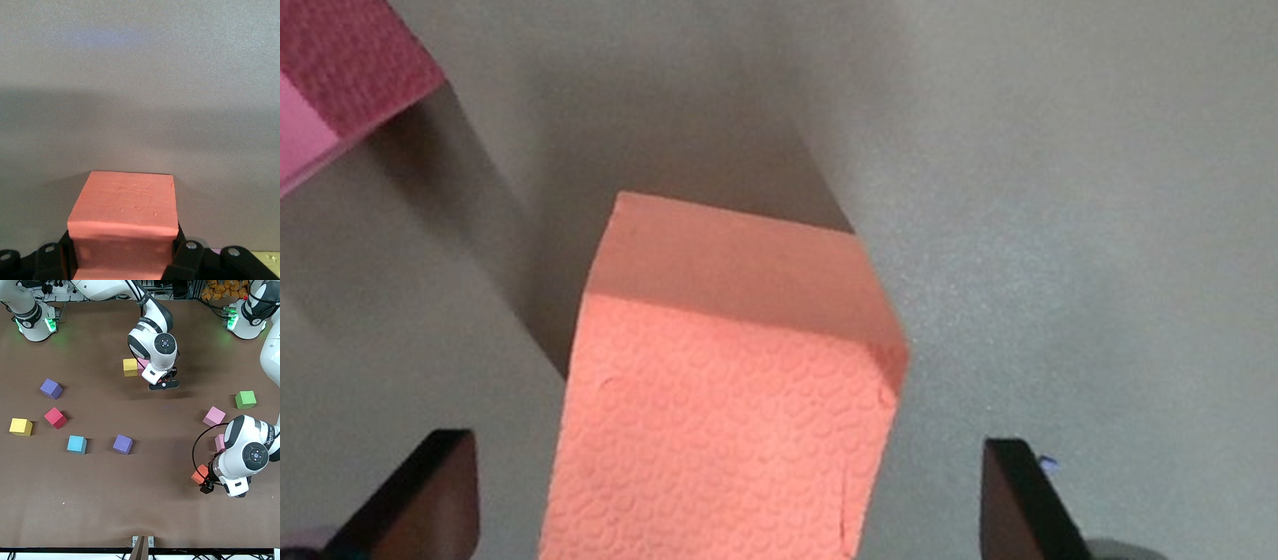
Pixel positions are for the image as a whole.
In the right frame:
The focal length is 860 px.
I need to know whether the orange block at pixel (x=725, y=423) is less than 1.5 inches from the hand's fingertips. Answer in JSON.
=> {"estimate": true}
